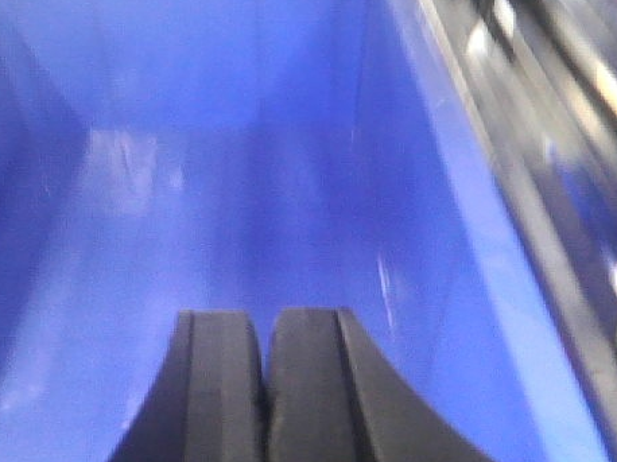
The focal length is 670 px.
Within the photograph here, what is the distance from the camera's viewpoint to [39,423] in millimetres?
395

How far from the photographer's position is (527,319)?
0.244 metres

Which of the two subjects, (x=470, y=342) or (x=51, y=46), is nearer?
(x=470, y=342)

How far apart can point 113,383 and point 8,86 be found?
292 mm

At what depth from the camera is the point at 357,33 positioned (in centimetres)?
56.4

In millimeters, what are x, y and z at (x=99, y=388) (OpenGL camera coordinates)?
(-128, -96, -413)

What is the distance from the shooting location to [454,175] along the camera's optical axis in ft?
0.994

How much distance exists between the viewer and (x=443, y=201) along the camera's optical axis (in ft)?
1.024

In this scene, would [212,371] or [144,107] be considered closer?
[212,371]

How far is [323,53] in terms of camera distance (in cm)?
57.5

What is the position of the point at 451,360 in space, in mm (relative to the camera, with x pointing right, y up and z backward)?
(64, -57, -310)

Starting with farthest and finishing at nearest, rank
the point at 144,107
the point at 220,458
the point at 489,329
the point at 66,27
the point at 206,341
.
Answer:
the point at 144,107 > the point at 66,27 > the point at 489,329 > the point at 206,341 > the point at 220,458

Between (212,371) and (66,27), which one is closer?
(212,371)

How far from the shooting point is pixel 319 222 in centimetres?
51.9

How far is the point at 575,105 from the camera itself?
631mm

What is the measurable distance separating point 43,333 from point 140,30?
0.864ft

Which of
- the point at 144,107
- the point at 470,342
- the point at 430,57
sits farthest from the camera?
the point at 144,107

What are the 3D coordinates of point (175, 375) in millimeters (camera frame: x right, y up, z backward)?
(-18, -20, -93)

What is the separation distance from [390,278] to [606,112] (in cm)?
30.0

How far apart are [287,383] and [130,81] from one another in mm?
531

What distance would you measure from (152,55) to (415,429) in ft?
1.749

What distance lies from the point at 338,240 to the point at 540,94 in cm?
28.8

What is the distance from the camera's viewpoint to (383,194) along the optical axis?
1.564 feet
